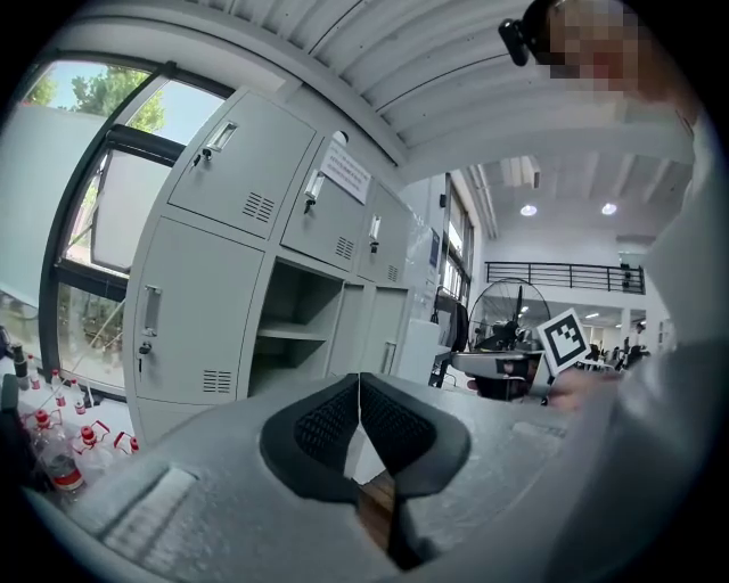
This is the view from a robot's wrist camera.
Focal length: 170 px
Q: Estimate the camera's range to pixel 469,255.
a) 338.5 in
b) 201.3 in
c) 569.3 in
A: b
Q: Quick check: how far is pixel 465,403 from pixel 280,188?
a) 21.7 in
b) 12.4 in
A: a
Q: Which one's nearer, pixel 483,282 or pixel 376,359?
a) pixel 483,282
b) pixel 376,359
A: b
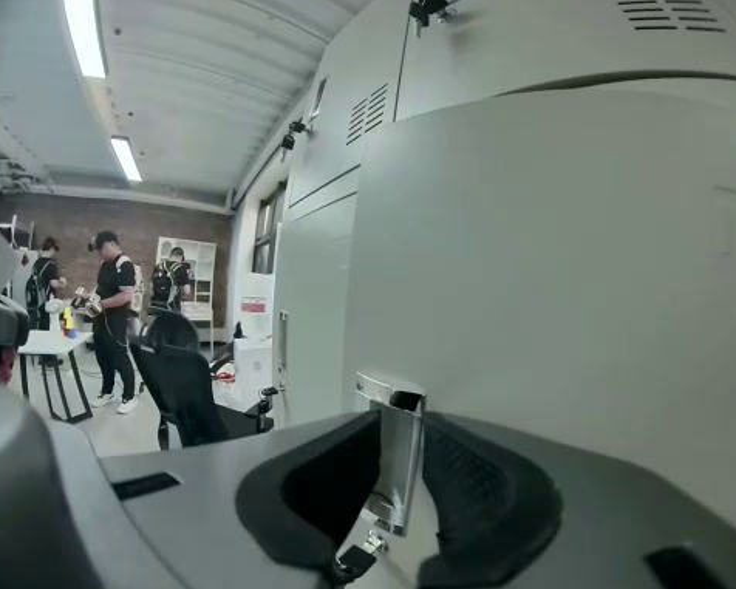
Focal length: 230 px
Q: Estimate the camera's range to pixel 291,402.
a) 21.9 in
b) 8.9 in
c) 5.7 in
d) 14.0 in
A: d
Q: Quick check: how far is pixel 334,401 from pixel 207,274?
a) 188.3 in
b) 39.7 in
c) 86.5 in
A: a
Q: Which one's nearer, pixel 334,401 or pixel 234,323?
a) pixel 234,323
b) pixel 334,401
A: b
